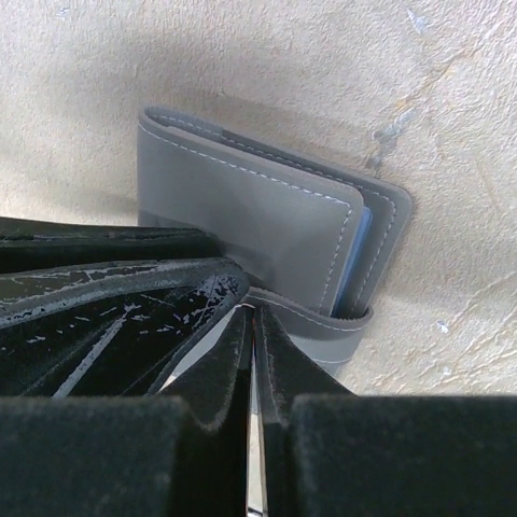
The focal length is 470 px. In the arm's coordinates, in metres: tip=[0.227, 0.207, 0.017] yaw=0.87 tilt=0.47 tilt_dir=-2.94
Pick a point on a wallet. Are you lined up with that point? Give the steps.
Wallet: at (305, 220)
Where the gripper would land: (273, 281)
Offset right in the image ≈ 0.014 m
Offset up in the image ≈ 0.035 m
Image right, in the arm's axes = (cos(yaw), sin(yaw)) = (cos(0.87), sin(0.87)) = (0.645, 0.764)
Image up, in the arm's axes = (-sin(yaw), cos(yaw)) = (-0.764, 0.645)
Move = offset right × image right + offset up × image up = 0.014 × (0.645, 0.764) + 0.035 × (-0.764, 0.645) = (-0.018, 0.033) m
Target = tip + move = (0.227, 0.207) + (-0.018, 0.033) = (0.209, 0.240) m
Length of the move = √((-0.018)² + 0.033²) = 0.038 m
Lined up (within 0.02 m)? 0.038 ≥ 0.02, so no
